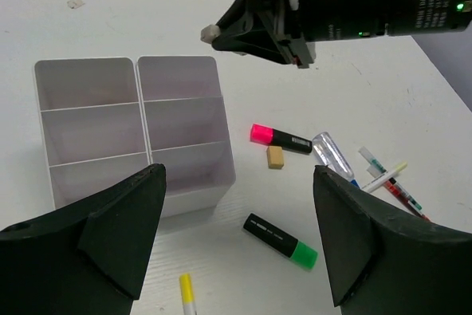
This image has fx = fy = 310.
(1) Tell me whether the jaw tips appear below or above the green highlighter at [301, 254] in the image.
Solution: above
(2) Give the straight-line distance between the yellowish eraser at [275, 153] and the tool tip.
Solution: 342 millimetres
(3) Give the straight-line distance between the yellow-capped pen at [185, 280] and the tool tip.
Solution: 267 millimetres
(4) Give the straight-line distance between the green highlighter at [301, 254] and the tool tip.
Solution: 303 millimetres
